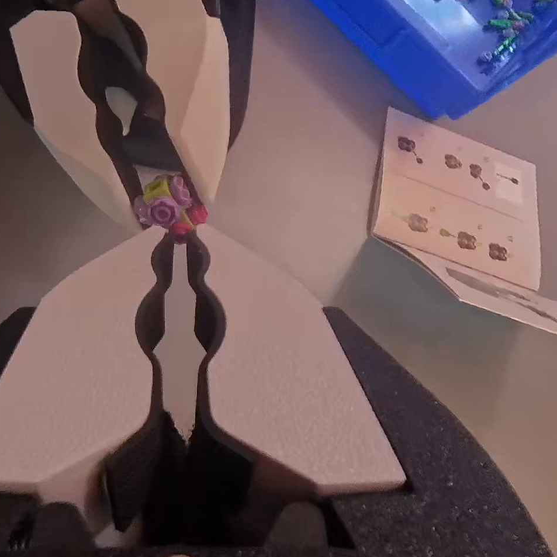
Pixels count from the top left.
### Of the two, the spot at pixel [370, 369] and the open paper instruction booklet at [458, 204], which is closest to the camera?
The spot at pixel [370, 369]

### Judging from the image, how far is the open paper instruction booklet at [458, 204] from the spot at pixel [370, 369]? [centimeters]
Approx. 28.2 centimeters

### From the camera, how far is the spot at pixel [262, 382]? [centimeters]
Approx. 8.1 centimeters

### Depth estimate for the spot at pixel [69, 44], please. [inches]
Approx. 5.8 inches

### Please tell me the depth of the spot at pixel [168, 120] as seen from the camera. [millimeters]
Approx. 134 millimeters

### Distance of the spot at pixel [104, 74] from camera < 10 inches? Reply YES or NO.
YES

